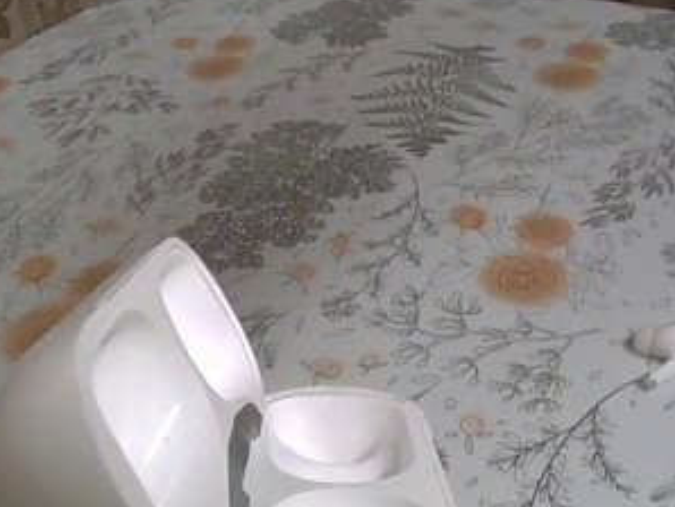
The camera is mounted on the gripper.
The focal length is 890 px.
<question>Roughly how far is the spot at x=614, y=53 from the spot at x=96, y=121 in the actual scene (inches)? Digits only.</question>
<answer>13.7</answer>
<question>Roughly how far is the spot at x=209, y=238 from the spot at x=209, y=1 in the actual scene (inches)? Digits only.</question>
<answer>13.4</answer>
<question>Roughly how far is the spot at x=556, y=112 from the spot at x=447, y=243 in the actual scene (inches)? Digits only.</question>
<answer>6.0</answer>
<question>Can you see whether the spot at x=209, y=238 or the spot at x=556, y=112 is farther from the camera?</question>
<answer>spot at x=556, y=112</answer>
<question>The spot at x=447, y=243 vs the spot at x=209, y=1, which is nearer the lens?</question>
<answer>spot at x=447, y=243</answer>
